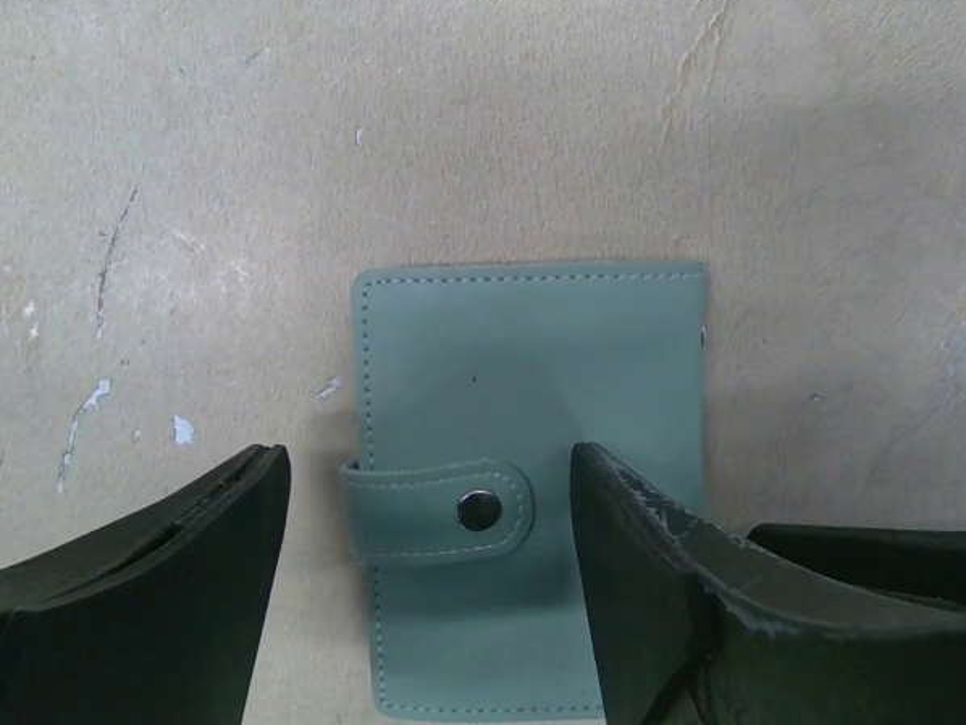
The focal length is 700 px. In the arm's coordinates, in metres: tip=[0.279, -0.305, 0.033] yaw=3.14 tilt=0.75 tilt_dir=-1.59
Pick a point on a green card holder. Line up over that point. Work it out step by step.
Green card holder: at (525, 360)
Spot straight below the gripper: (426, 459)
Gap right in the picture ≈ 0.021 m
Gap up in the picture ≈ 0.021 m
Picture right, in the arm's axes = (cos(yaw), sin(yaw)) = (cos(3.14), sin(3.14)) = (-1.000, 0.002)
Picture up, in the arm's axes = (-sin(yaw), cos(yaw)) = (-0.002, -1.000)
Move = gap right * picture right + gap up * picture up = 0.021 * (-1.000, 0.002) + 0.021 * (-0.002, -1.000) = (-0.021, -0.021) m
New position = tip + move = (0.279, -0.305) + (-0.021, -0.021) = (0.258, -0.326) m
Length of the move = sqrt((-0.021)^2 + (-0.021)^2) = 0.030 m
Lined up to begin with (within 0.02 m)? 0.030 >= 0.02, so no
